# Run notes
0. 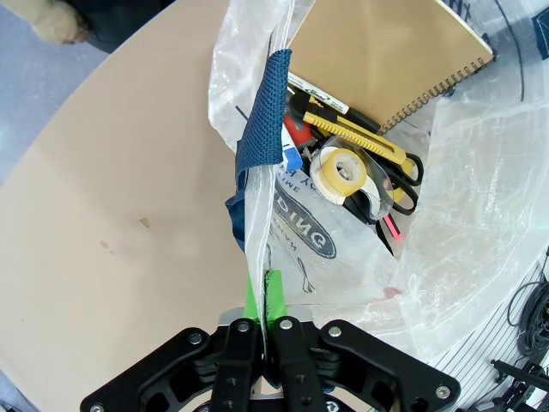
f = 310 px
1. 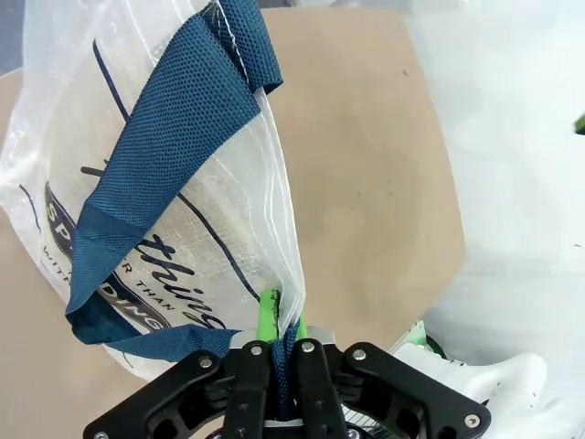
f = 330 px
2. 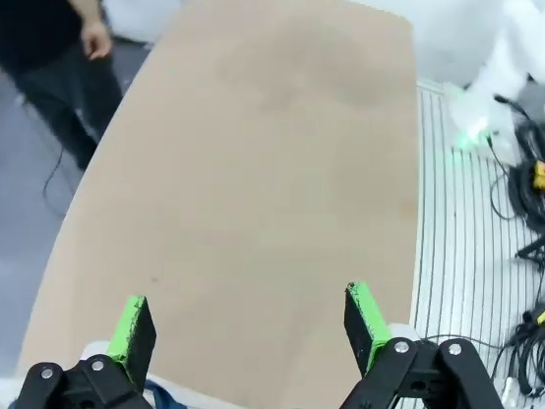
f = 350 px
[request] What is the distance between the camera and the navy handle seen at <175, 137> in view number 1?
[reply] 125 mm
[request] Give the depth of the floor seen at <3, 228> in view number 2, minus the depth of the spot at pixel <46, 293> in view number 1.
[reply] 1020 mm
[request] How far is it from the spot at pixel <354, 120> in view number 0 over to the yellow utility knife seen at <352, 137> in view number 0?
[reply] 16 mm
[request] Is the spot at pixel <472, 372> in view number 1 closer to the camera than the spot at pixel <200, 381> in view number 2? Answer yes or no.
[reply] no
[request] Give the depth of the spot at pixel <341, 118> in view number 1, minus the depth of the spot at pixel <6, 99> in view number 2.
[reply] -1090 mm
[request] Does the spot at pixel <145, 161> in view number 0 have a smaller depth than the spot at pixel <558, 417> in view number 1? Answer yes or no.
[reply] yes
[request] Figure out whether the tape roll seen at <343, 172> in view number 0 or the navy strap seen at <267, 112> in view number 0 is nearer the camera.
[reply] the navy strap
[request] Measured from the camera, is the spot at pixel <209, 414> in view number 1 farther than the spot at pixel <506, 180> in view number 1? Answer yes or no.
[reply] no
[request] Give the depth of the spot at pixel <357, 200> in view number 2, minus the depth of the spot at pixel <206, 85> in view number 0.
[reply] 281 mm
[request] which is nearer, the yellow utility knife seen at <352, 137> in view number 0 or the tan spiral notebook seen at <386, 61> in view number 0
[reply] the tan spiral notebook
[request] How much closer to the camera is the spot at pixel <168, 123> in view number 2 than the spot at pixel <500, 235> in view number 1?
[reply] 191 mm
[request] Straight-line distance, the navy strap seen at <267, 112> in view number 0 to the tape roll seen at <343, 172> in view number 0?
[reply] 102 mm
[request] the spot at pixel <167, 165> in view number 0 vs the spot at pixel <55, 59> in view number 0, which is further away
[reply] the spot at pixel <55, 59> in view number 0
